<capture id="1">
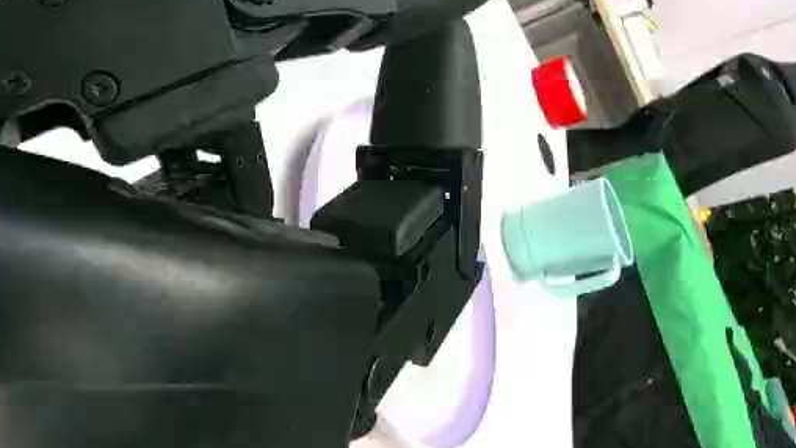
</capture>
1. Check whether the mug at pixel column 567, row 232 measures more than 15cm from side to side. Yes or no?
no
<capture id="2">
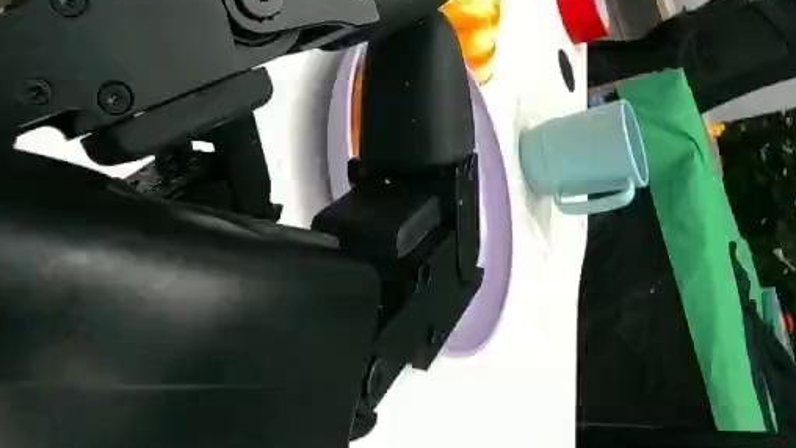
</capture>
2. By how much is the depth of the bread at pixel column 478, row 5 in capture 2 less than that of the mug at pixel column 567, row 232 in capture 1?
7.7cm
